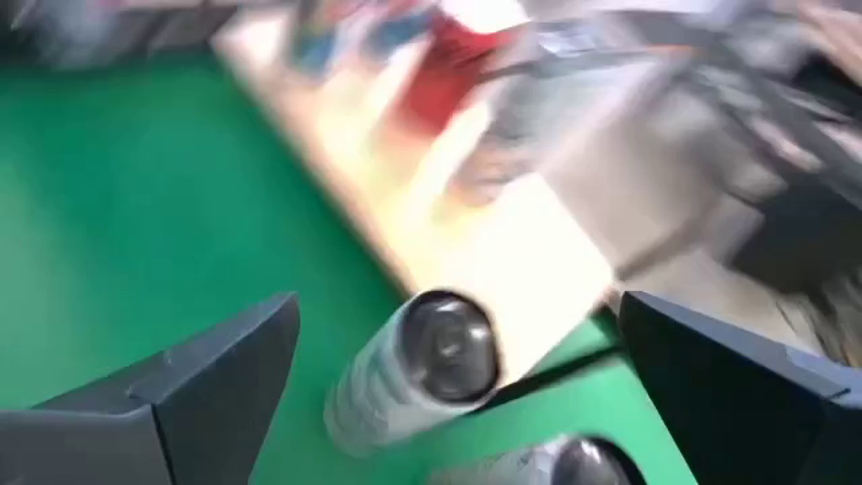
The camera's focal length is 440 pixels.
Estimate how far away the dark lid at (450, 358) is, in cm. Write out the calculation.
Actual size ≈ 5.1 cm
Edges: (441, 290), (456, 402)
Size in the image = sqrt((456 - 441)^2 + (402 - 290)^2) = 113 px
Distance from the camera = focal length * actual size / size in the image = 440 * 5.1 / 113 = 19.9 cm
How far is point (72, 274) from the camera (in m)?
0.281
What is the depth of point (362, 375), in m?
0.218
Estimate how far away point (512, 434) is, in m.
0.350
